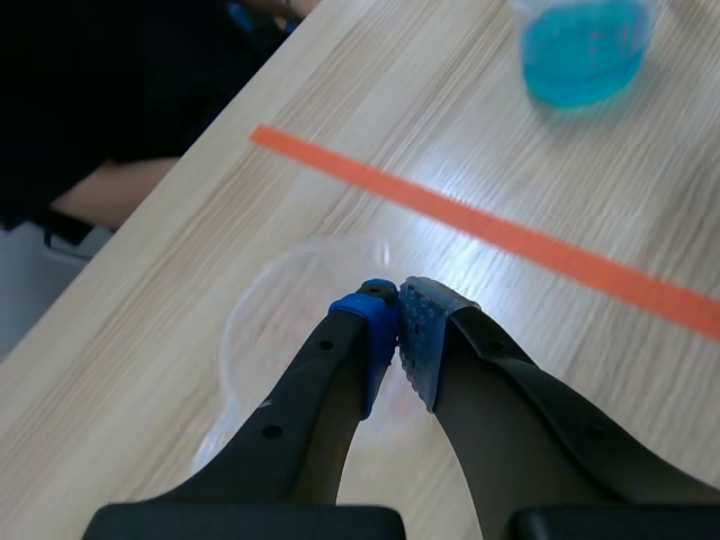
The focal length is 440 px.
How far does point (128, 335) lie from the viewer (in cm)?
35.7

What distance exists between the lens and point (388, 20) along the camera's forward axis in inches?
16.72

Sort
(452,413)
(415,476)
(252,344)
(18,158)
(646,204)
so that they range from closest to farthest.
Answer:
(452,413) < (415,476) < (646,204) < (252,344) < (18,158)

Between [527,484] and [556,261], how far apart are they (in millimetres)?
211

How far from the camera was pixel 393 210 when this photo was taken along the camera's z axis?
320 millimetres

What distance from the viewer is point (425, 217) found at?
0.308 meters

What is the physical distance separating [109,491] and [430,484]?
221 millimetres

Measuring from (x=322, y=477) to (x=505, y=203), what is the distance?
0.252m

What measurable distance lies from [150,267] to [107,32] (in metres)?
0.306

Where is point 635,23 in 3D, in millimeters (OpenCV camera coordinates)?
(153, -144, 246)

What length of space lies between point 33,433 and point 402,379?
0.991ft

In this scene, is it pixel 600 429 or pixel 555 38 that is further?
pixel 555 38

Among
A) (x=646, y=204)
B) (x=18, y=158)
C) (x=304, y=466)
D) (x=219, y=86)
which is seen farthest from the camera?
(x=219, y=86)

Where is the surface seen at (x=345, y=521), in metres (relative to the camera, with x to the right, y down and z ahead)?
(-0.002, 0.024, 0.044)

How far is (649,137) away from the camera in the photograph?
0.905ft

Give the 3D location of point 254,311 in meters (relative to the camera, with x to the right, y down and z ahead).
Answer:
(-0.079, 0.023, 0.324)

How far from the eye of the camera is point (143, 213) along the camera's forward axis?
1.390ft

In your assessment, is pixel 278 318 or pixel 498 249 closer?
pixel 498 249

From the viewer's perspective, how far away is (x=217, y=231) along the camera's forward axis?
37.5cm

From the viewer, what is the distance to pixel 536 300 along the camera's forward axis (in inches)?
10.03

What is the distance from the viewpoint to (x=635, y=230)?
253 millimetres

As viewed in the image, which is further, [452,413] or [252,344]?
[252,344]

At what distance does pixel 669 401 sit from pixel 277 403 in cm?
21.6
